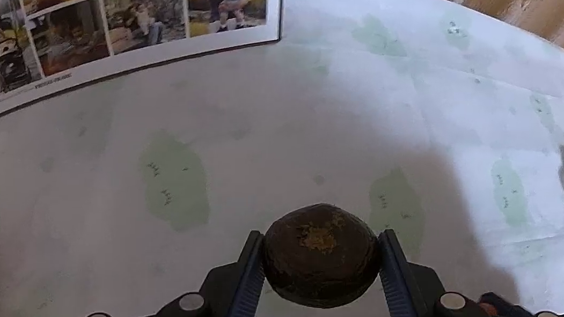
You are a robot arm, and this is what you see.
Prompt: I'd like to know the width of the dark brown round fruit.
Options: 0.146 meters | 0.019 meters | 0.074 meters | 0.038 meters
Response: 0.038 meters

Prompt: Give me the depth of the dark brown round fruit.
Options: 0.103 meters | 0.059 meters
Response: 0.103 meters

